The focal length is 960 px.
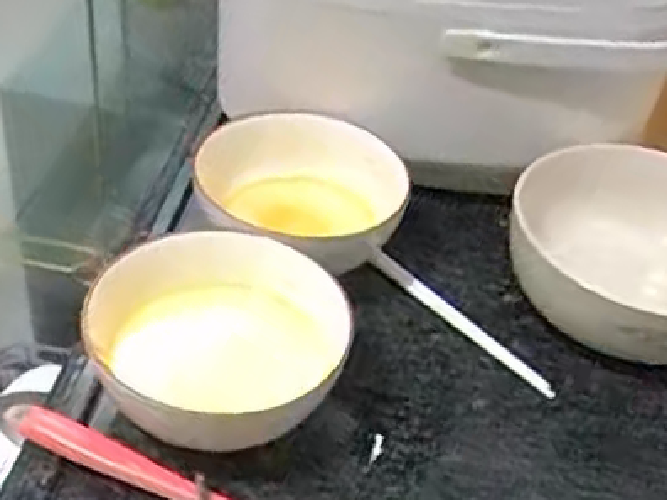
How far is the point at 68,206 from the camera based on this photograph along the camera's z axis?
130.1 centimetres

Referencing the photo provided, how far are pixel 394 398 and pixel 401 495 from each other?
3.07 inches

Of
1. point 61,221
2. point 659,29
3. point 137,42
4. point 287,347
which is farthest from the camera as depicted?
point 61,221

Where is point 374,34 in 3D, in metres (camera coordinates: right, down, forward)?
(0.028, -0.149, 0.666)

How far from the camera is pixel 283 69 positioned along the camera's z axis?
0.726 meters

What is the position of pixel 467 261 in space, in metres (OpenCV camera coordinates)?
(0.103, 0.009, 0.738)

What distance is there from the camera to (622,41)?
663 millimetres

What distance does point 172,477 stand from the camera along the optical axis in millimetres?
533

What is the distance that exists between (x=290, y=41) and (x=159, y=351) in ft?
0.815

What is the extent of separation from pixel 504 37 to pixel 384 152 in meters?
0.116

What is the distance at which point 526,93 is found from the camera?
0.683m

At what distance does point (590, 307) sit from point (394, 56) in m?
0.219

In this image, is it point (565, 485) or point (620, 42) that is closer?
point (565, 485)

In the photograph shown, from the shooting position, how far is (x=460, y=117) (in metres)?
0.705

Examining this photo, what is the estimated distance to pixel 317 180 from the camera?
719 mm

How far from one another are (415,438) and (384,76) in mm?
261

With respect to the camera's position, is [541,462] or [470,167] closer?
[541,462]

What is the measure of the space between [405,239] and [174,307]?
0.699 feet

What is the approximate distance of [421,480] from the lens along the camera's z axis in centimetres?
57.1

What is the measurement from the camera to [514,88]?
0.682 m

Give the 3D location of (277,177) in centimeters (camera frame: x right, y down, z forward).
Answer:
(-4.3, -5.5, 72.7)

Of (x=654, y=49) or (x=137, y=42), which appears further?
(x=137, y=42)

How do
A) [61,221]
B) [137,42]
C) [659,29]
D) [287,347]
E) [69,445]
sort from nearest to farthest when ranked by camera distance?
[69,445] < [287,347] < [659,29] < [137,42] < [61,221]
